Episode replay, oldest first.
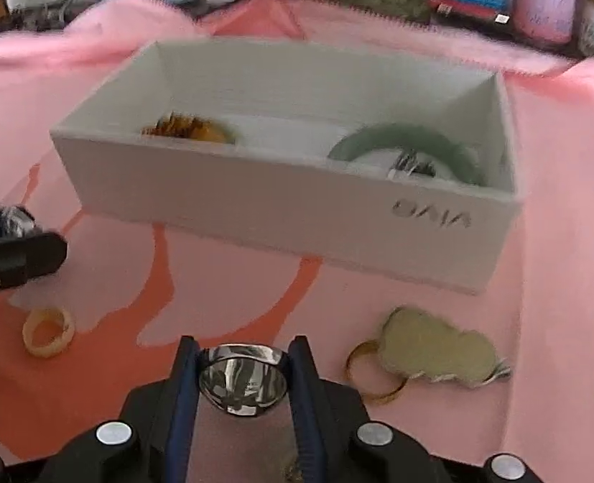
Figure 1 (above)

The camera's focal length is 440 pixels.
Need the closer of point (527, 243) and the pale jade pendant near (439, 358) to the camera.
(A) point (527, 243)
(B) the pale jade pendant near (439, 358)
B
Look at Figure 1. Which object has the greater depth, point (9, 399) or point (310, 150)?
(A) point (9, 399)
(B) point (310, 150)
B
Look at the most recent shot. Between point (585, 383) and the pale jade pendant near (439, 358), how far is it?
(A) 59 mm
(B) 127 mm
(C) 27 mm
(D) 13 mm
A
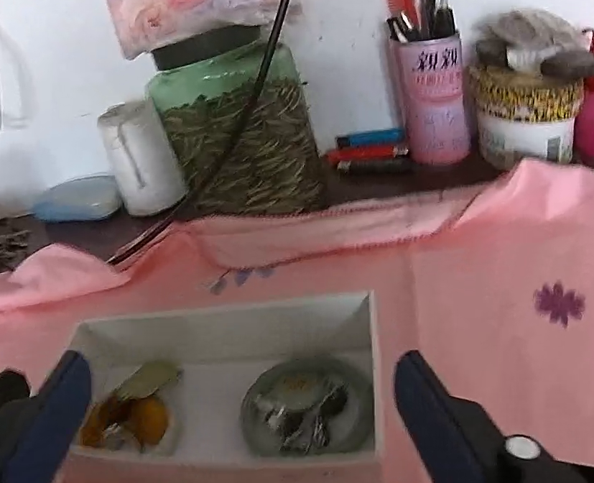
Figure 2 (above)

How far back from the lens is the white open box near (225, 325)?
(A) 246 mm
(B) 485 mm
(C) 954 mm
A
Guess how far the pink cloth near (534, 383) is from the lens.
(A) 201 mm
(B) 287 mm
A
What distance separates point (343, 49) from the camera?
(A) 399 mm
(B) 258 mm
A
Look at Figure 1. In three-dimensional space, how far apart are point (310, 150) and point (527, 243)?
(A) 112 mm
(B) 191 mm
A
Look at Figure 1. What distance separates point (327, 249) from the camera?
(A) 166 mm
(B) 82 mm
A
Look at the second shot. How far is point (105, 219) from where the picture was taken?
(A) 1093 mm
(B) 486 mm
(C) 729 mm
B
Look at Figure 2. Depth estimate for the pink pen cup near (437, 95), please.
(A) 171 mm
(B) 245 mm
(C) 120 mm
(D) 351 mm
D
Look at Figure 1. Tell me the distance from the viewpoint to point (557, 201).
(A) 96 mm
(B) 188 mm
B
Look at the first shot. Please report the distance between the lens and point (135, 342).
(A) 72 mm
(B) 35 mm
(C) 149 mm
C
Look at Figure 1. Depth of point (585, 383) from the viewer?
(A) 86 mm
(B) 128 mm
B
